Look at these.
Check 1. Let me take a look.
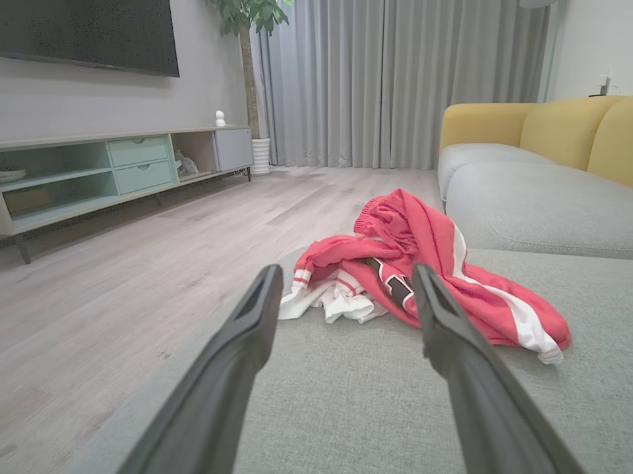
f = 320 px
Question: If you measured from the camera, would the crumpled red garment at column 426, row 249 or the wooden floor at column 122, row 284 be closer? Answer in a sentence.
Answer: The crumpled red garment sits closer.

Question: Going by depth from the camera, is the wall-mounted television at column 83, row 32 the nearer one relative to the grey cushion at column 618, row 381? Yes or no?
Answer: no

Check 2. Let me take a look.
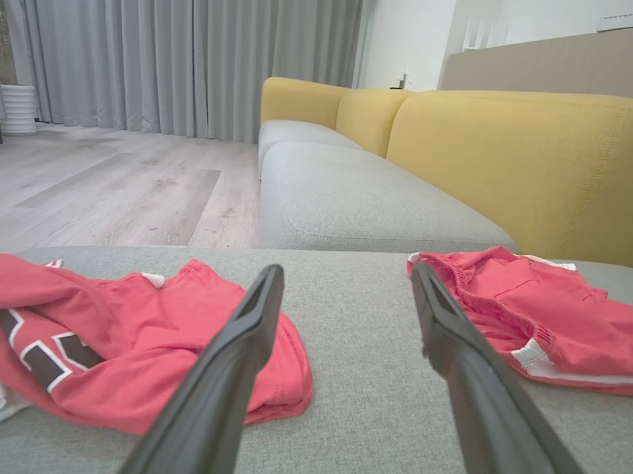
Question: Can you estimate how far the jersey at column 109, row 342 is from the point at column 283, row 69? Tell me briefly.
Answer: Best guess: 12.0 ft.

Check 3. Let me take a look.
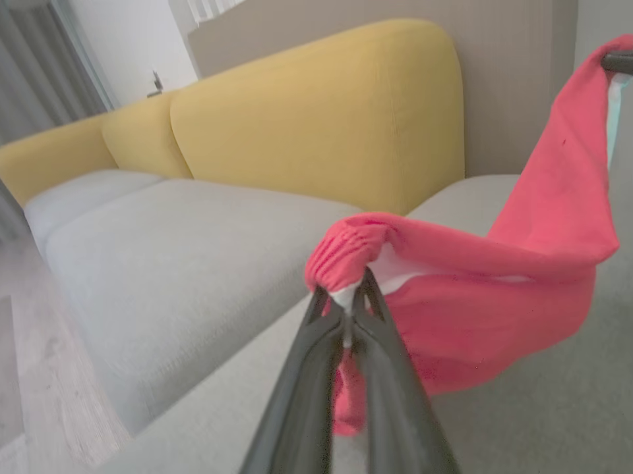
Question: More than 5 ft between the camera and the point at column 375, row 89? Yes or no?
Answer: no

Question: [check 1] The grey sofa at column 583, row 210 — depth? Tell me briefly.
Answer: 2.2 ft from the camera.

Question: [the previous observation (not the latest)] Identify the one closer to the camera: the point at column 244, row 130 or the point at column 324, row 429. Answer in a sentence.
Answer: The nearer one is the point at column 324, row 429.

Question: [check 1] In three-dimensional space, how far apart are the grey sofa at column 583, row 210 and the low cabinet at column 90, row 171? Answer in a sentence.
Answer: I get 6.9 ft.

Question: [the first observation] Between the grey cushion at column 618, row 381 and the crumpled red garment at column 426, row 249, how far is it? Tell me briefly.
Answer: Just about 0.6 ft.

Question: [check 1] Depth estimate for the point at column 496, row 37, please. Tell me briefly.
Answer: Depth: 9.9 ft.

